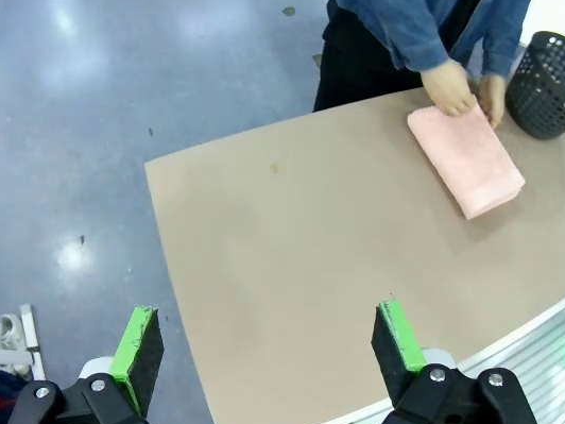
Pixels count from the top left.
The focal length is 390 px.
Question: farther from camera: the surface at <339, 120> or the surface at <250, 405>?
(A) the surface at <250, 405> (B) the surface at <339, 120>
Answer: B

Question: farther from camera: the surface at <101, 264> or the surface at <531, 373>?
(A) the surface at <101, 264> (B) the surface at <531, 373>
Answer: A

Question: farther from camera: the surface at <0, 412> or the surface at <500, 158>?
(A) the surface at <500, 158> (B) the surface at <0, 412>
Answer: B

